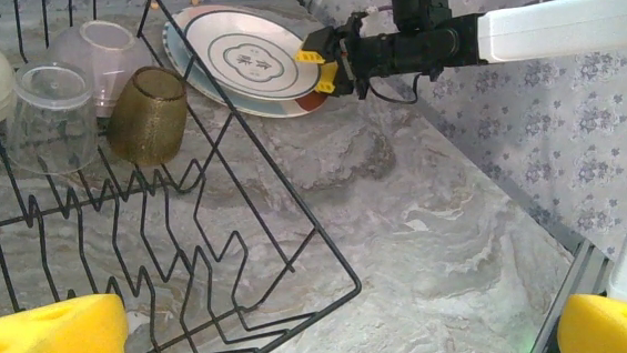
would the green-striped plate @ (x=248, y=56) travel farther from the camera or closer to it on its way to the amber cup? Closer
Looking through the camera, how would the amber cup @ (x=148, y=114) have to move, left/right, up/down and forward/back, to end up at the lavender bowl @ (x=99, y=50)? 61 mm left; 67 mm up; 28 mm forward
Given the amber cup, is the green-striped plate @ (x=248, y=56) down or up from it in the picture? Up
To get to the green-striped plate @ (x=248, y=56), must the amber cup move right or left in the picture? Right
